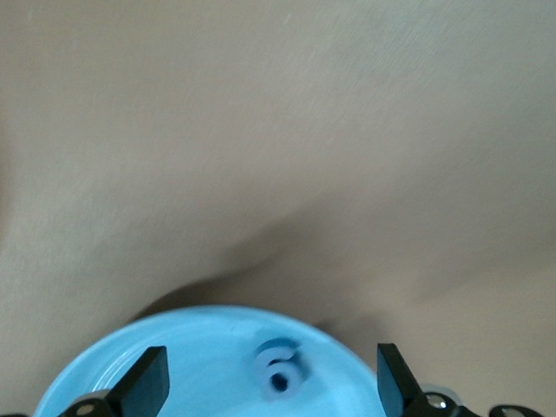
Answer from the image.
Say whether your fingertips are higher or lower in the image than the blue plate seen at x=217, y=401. In the image, the fingertips appear higher than the blue plate seen at x=217, y=401.
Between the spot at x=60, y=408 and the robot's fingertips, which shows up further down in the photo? In the photo, the spot at x=60, y=408 appears further down.
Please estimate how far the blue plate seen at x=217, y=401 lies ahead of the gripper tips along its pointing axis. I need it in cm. It's 3 cm.
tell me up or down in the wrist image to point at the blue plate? Down from the camera's view.
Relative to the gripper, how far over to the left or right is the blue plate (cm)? Should be 3 cm to the left.
